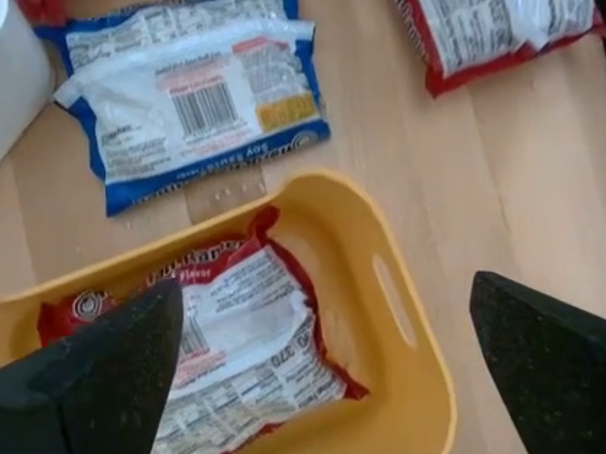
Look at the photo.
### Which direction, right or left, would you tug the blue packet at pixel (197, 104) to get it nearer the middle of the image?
Right.

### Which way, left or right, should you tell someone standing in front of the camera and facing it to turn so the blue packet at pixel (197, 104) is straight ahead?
Right.

